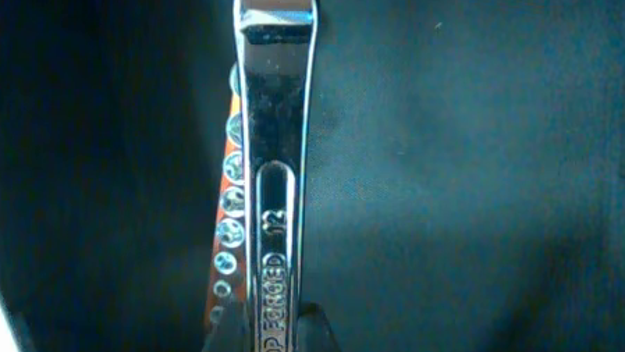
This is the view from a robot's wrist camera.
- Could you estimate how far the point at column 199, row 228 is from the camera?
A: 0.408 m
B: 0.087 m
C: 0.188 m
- C
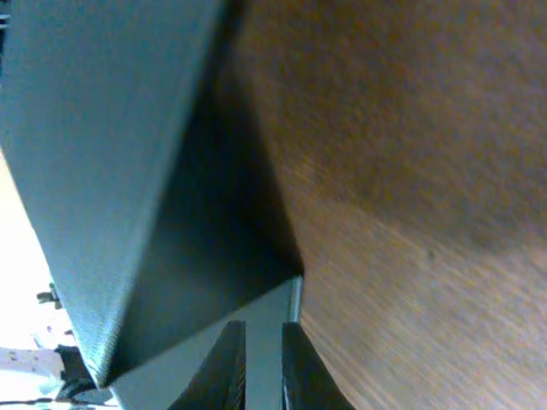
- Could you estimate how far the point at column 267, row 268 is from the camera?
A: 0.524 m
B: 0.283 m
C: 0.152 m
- C
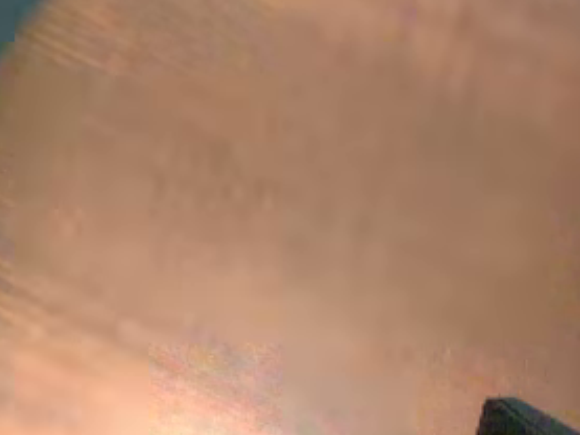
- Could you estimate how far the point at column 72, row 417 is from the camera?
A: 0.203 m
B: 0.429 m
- B
